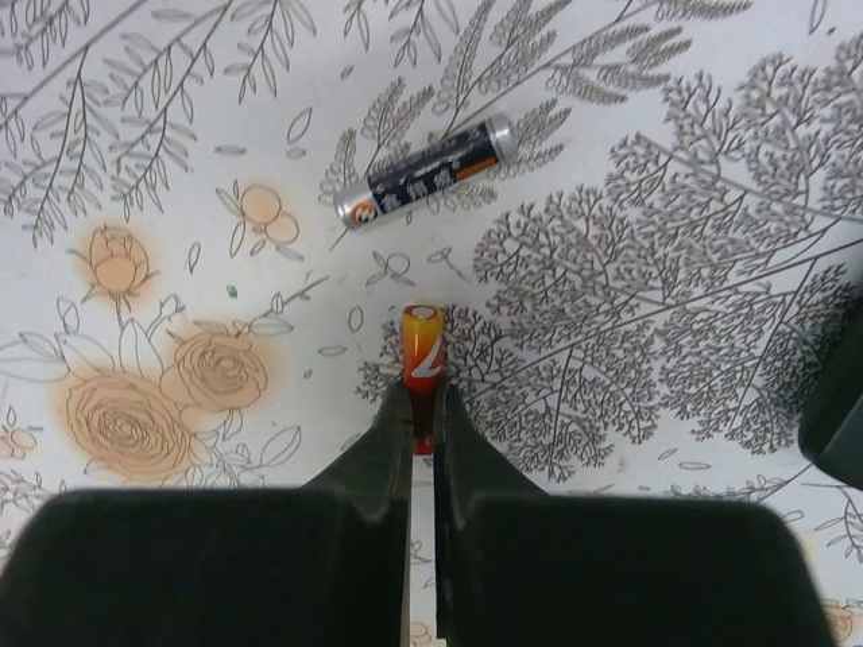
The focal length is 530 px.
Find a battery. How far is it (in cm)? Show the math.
Position in the image: (487, 144)
Edges: (339, 214), (511, 133)
Apparent size = sqrt((511 - 339)^2 + (214 - 133)^2) = 190 px
True size: about 4.2 cm
Depth = focal length * true size / apparent size = 530 * 4.2 / 190 = 11.7 cm
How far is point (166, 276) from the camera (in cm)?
14.1
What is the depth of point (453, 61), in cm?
11.3
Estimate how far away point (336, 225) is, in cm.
13.1
